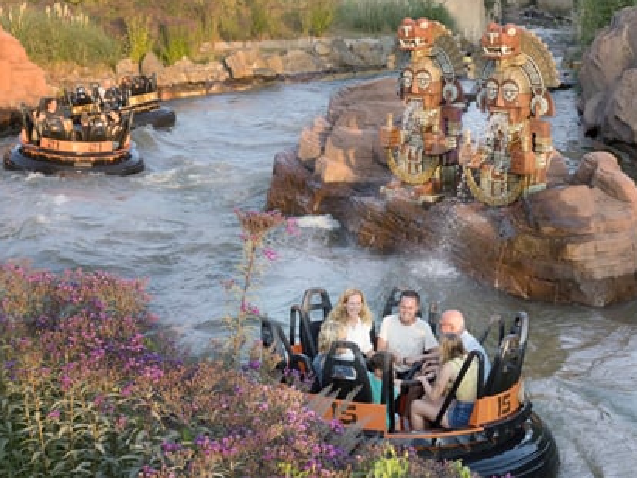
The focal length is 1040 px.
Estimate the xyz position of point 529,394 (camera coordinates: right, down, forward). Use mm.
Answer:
(1653, 1223, 8037)

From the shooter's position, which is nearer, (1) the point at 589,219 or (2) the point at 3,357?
(2) the point at 3,357

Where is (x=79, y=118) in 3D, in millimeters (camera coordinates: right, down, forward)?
(-3860, -1947, 17166)

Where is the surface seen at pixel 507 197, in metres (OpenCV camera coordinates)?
(1.91, -0.42, 10.40)

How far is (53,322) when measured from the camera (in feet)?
18.0

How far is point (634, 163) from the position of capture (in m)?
16.4

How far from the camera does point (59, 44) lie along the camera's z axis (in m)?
22.8

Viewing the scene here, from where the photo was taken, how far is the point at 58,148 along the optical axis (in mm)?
15381

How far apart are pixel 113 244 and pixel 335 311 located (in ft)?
20.8

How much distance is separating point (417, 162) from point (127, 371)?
22.7ft

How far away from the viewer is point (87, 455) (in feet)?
14.1

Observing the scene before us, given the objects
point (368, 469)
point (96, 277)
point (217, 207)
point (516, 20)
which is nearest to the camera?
point (368, 469)

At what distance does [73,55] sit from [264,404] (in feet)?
64.8

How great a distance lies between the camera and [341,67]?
27179 millimetres

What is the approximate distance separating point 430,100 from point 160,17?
50.9ft

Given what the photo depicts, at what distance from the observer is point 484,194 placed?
34.7 ft

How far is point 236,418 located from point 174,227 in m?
8.98

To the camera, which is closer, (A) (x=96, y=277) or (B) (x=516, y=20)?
(A) (x=96, y=277)

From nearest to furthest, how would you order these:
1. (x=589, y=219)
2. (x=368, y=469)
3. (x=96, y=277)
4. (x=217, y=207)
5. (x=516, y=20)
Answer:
(x=368, y=469) < (x=96, y=277) < (x=589, y=219) < (x=217, y=207) < (x=516, y=20)

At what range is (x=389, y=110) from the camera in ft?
46.3

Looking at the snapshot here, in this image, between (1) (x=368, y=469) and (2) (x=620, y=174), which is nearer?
(1) (x=368, y=469)

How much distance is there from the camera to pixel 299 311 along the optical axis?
6.78 m

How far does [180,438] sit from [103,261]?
25.2 feet
